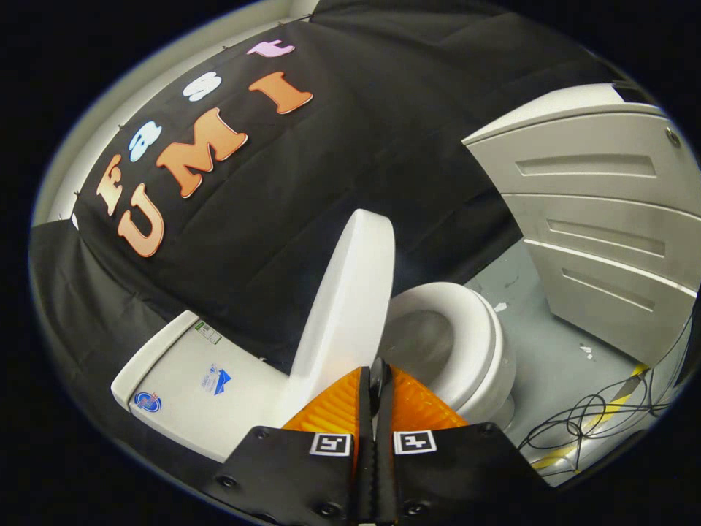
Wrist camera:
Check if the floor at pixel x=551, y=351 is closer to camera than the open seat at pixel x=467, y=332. No.
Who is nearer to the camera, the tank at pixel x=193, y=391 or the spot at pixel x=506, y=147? The spot at pixel x=506, y=147.
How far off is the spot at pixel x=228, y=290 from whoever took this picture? 100.3 centimetres.
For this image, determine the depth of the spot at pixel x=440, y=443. 5.5 centimetres.
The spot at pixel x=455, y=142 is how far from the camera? 83.8 centimetres.
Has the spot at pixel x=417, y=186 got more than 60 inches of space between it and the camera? No.
